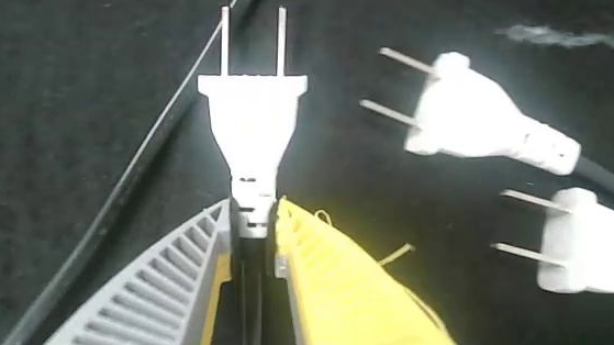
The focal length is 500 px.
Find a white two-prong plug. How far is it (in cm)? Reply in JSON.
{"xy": [594, 251], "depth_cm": 10.5}
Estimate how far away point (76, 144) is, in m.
0.106
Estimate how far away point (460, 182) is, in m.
0.108
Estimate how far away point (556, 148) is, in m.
0.104
